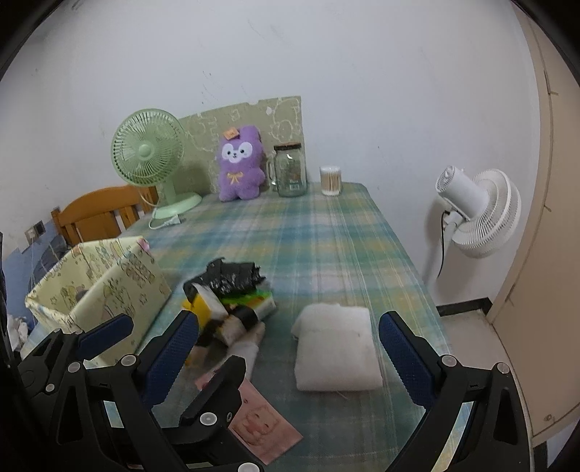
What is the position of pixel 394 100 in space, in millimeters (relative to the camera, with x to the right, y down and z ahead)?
(317, -444, 499)

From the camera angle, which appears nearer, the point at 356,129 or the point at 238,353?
the point at 238,353

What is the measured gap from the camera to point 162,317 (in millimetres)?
253

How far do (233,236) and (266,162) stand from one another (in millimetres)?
321

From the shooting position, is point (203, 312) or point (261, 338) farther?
point (261, 338)

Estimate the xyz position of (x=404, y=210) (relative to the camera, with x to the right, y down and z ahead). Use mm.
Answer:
(398, -135, 681)

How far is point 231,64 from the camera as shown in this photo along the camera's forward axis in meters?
0.479

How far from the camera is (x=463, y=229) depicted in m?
0.502

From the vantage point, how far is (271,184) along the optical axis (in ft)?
2.175

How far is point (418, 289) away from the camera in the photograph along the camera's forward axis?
0.817ft

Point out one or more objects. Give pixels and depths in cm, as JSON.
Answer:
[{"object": "plaid tablecloth", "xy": [326, 236], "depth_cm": 38.6}]

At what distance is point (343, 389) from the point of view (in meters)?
0.153

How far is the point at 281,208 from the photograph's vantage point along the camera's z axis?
517 mm

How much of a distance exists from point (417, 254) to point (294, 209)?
56.2 cm

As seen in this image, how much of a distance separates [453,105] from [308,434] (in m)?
0.873

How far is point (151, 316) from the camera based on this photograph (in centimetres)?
24.1

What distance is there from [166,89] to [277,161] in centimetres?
48.0
